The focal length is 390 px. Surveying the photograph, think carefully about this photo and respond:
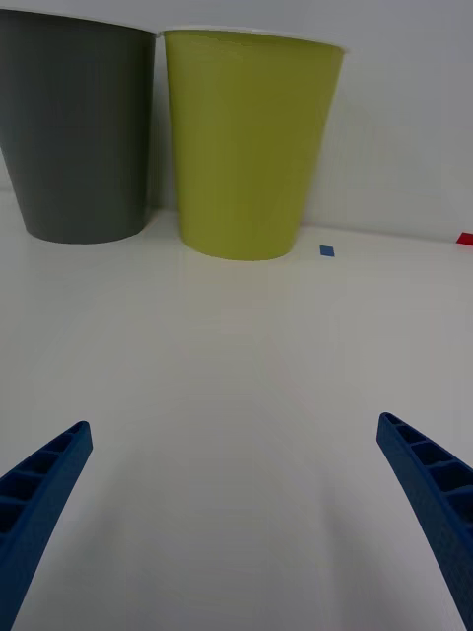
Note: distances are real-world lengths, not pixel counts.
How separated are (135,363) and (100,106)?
0.28 metres

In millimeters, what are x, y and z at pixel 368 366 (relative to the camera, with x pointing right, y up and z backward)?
(109, -41, -317)

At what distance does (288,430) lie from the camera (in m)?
0.25

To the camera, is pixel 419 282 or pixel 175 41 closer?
pixel 175 41

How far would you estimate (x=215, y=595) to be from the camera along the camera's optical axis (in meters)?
0.17

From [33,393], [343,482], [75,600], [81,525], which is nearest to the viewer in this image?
[75,600]

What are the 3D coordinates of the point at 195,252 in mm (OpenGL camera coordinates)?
(-50, 80, -486)

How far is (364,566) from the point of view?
181 millimetres

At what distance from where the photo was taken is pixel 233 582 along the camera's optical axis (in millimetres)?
171

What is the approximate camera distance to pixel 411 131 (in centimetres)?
54.2

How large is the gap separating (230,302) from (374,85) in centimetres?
37.6

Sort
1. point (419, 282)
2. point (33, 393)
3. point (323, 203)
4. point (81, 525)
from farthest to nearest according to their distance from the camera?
1. point (323, 203)
2. point (419, 282)
3. point (33, 393)
4. point (81, 525)

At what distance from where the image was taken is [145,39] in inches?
15.82

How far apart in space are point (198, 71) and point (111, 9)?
0.771ft

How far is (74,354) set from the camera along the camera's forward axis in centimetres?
29.5

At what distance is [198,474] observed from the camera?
21.6cm

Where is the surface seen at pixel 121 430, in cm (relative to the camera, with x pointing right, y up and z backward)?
(-7.0, -7.0, -23.7)

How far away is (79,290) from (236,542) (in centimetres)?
28.2

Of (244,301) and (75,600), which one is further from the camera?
(244,301)

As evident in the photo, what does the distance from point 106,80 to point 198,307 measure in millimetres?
249

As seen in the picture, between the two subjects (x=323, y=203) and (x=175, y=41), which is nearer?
(x=175, y=41)

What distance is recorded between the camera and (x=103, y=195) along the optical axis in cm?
45.5

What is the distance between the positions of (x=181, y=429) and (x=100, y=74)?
35.6 cm
